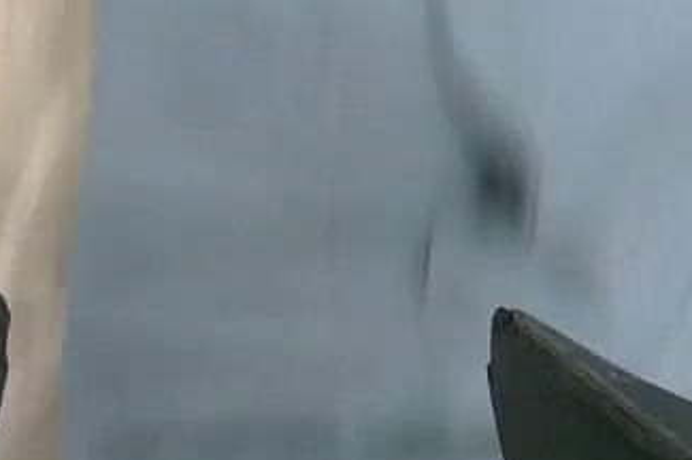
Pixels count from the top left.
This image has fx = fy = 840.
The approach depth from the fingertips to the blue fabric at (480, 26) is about 18.7cm.
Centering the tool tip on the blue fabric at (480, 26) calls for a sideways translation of 8.2cm right.
